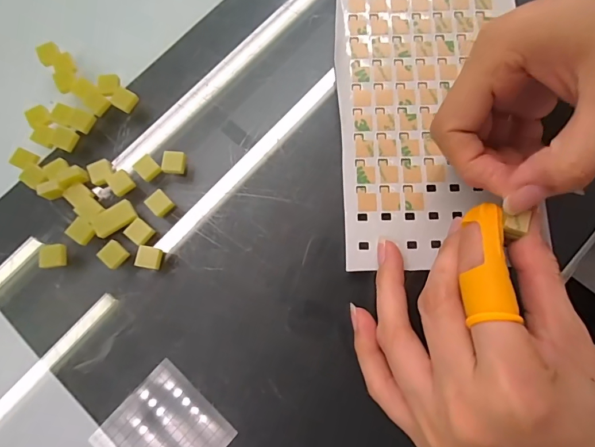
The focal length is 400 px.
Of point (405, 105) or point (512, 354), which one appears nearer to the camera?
point (512, 354)

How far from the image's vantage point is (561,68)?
143 millimetres

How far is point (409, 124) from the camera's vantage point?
209 mm

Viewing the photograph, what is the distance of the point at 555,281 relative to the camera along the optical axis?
0.519 ft

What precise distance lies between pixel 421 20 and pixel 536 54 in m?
0.10

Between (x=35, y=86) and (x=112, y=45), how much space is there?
0.727 ft

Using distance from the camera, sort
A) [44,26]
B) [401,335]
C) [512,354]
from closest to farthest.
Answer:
[512,354] < [401,335] < [44,26]

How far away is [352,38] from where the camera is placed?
223mm

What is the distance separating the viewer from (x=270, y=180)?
0.86 m

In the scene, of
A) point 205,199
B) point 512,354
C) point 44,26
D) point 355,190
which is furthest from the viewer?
point 44,26

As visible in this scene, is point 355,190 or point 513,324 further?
point 355,190

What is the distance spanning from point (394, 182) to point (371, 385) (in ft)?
0.32

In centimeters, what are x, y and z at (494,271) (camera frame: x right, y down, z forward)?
(7.5, 1.8, 14.8)

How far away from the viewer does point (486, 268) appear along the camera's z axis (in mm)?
149

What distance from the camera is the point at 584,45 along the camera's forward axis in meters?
0.14

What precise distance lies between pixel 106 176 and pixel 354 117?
0.434ft

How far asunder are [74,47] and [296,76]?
564mm

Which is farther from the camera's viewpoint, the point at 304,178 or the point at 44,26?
the point at 44,26

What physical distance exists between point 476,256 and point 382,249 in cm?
4.5

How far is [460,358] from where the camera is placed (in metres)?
0.15

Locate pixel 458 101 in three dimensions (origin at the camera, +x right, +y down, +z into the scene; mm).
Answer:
(65, -49, 158)

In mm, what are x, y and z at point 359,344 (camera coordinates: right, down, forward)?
(28, 54, 178)

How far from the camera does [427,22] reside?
0.730 feet
